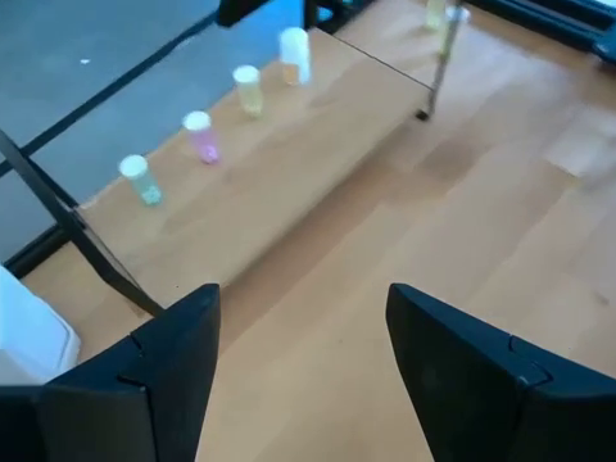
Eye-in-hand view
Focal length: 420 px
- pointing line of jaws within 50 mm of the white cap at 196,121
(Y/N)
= N
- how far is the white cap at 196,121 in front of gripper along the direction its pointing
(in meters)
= 0.357
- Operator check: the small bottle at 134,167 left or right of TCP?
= left
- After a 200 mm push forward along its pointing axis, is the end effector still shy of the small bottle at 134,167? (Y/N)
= Y
